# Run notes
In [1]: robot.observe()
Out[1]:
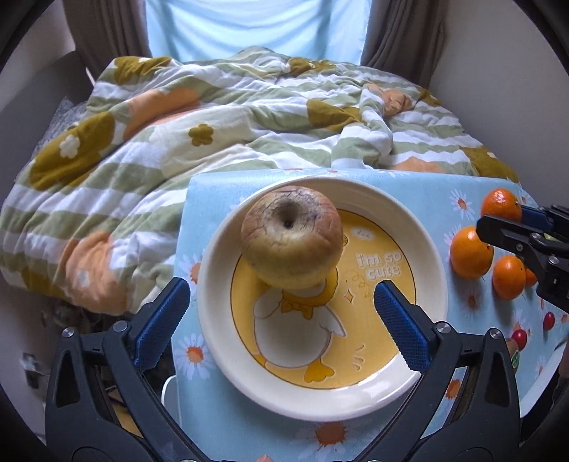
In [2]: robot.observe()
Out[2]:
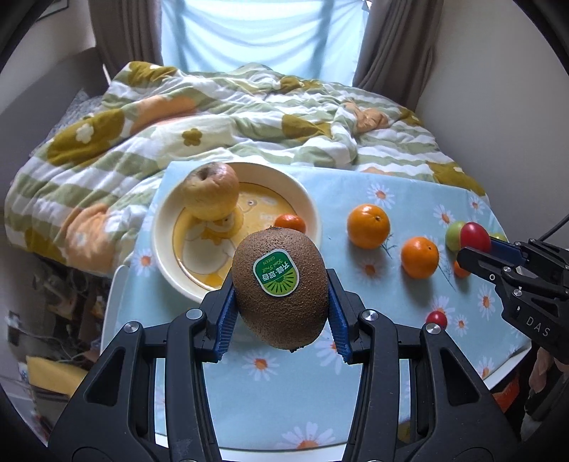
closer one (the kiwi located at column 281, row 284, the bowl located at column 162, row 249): kiwi
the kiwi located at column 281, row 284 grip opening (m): 0.044
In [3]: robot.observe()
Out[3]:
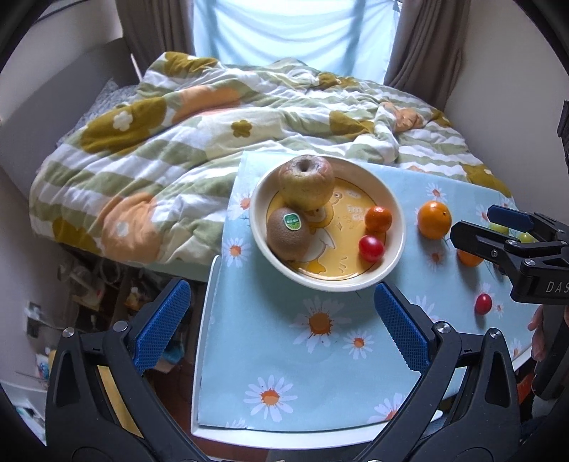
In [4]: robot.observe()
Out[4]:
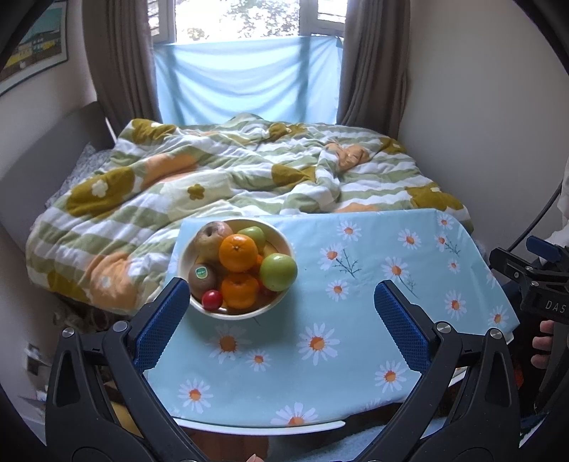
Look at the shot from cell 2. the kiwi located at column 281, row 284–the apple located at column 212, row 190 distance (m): 0.163
